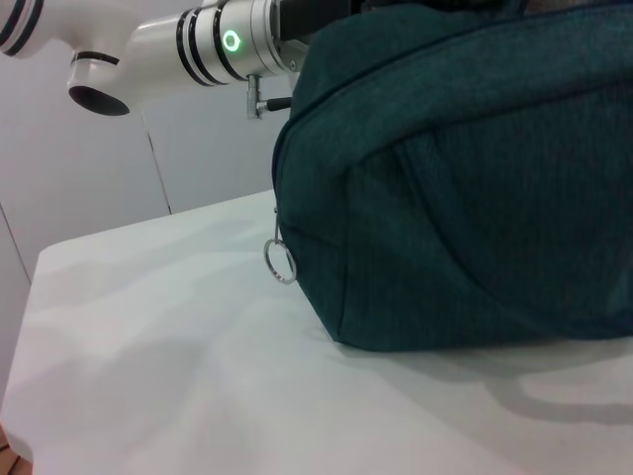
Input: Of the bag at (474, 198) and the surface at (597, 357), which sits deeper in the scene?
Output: the surface at (597, 357)
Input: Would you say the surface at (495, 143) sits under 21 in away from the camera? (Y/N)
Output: Y
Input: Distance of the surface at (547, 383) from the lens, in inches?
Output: 13.9 in
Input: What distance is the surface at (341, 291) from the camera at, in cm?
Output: 38.2 cm
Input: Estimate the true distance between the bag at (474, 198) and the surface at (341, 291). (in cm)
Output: 11.2 cm
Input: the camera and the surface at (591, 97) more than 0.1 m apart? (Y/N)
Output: Y
